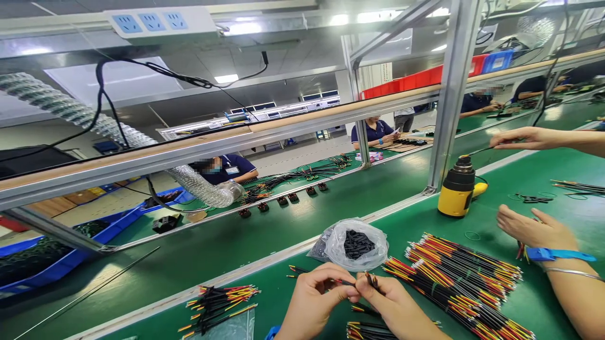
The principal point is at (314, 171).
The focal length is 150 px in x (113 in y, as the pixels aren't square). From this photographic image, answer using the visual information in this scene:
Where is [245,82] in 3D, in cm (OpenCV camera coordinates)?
(-40.0, -68.1, 86.9)

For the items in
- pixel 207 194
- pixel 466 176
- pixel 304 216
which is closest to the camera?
pixel 466 176

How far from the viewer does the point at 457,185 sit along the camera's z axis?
43.3 centimetres

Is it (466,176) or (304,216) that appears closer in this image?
(466,176)

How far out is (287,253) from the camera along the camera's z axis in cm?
50.5

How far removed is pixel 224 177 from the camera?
118.9 centimetres

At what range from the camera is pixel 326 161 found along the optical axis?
1266 millimetres

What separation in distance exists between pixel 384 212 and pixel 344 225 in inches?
9.40

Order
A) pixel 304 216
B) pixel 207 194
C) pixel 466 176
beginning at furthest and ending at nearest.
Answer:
pixel 304 216
pixel 207 194
pixel 466 176

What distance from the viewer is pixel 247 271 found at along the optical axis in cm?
47.1

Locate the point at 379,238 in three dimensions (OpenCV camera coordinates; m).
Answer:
(0.177, 0.245, 0.408)

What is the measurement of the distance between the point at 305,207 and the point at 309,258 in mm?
343

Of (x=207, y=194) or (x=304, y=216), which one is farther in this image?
(x=304, y=216)

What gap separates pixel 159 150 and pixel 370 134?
146.2 centimetres

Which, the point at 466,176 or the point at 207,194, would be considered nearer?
the point at 466,176

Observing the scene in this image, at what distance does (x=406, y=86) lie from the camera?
0.551 m

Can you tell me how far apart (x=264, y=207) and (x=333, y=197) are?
37.4cm

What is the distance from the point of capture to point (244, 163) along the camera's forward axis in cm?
126.8

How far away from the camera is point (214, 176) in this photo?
1.152 meters

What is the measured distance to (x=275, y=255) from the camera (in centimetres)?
50.5

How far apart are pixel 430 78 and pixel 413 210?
589mm

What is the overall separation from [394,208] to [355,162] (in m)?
0.606

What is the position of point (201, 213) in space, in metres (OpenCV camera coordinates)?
(-0.651, 0.325, 0.861)
